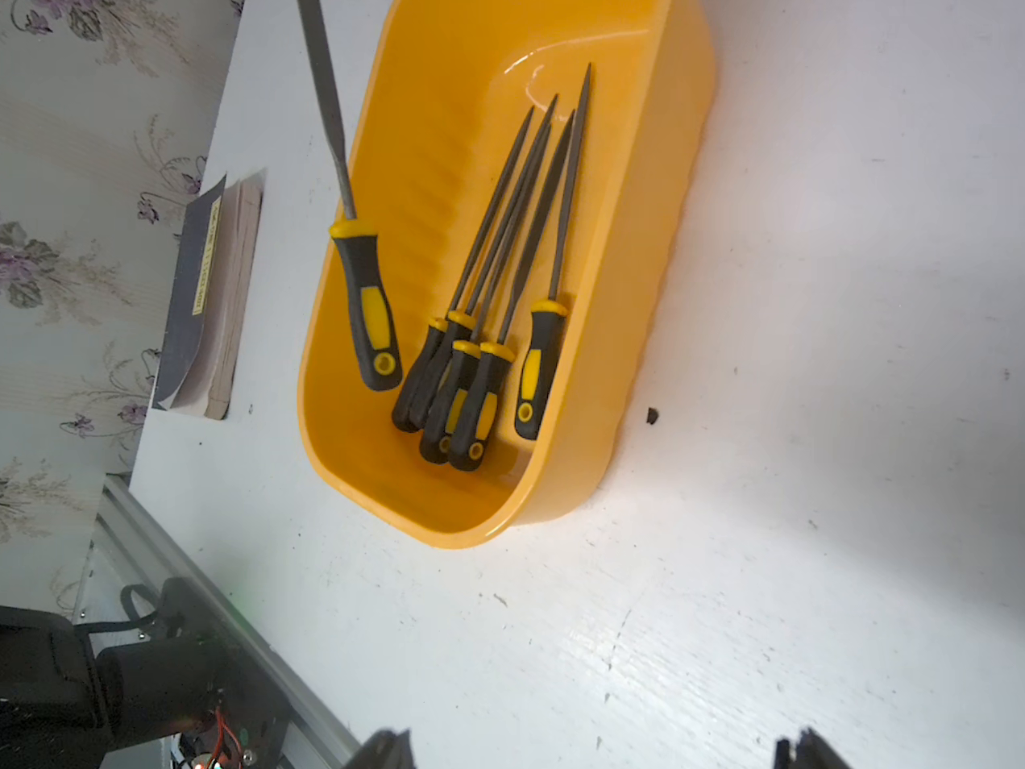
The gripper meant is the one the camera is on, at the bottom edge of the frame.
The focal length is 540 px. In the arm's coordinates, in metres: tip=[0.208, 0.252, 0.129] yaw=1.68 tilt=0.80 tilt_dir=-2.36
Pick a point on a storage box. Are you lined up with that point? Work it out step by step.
Storage box: pixel (651, 249)
Spot straight below the gripper: (766, 645)
Gap right in the image ~ -0.033 m
Gap up in the image ~ 0.140 m
Image right, in the arm's axes = (cos(yaw), sin(yaw)) = (cos(1.68), sin(1.68)) = (-0.109, 0.994)
Image up, in the arm's axes = (-sin(yaw), cos(yaw)) = (-0.994, -0.109)
Move = gap right * image right + gap up * image up = -0.033 * (-0.109, 0.994) + 0.140 * (-0.994, -0.109) = (-0.136, -0.048) m
Goal = tip + move = (0.208, 0.252) + (-0.136, -0.048) = (0.072, 0.204) m
Length of the move = sqrt((-0.136)**2 + (-0.048)**2) = 0.144 m
Lined up (within 0.02 m)? 0.144 >= 0.02, so no
